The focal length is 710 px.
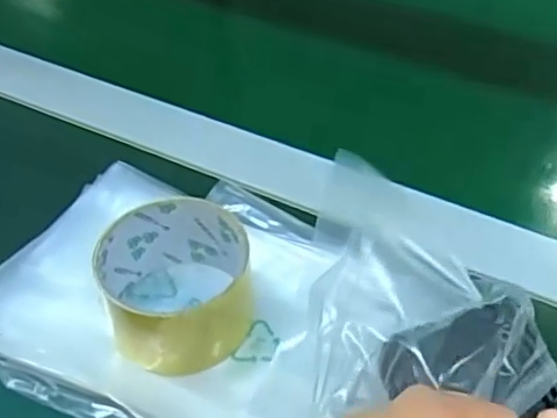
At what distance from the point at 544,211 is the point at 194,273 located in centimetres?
58.3

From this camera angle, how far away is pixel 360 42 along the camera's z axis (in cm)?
85.8

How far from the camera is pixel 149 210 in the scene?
405 mm

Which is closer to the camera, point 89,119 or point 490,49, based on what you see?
point 89,119

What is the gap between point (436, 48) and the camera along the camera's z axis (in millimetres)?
837

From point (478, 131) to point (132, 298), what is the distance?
557mm

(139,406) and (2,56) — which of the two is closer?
(139,406)

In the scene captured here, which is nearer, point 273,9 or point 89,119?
point 89,119

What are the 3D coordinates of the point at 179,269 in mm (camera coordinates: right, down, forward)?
(-61, 38, 441)

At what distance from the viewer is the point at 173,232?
42.4 centimetres

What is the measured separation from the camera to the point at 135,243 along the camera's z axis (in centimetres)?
41.3

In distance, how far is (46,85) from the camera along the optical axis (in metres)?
0.624

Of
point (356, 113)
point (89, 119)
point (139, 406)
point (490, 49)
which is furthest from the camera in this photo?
point (356, 113)

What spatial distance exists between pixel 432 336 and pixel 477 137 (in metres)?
0.656

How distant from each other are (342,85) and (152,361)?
0.576 meters

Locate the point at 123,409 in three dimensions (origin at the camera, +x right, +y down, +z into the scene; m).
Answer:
(-0.083, 0.107, 0.383)

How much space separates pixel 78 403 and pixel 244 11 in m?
0.659

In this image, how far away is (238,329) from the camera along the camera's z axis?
0.409 m

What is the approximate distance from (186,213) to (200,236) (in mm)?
19

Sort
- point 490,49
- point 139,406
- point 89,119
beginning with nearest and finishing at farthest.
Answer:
point 139,406 → point 89,119 → point 490,49

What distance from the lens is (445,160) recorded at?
88.0 cm

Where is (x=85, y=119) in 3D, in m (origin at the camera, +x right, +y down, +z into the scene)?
(-0.161, -0.075, 0.598)

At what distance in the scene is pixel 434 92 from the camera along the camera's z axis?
85.7 cm
